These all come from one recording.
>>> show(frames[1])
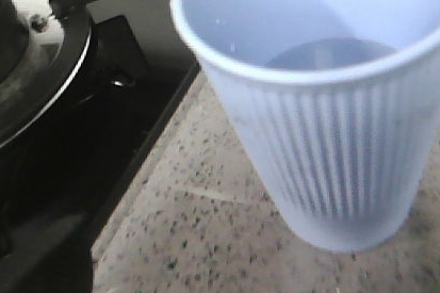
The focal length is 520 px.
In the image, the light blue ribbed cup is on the right.
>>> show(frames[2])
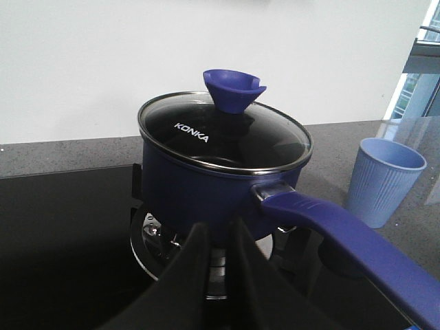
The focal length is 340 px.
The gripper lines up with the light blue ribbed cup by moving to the right.
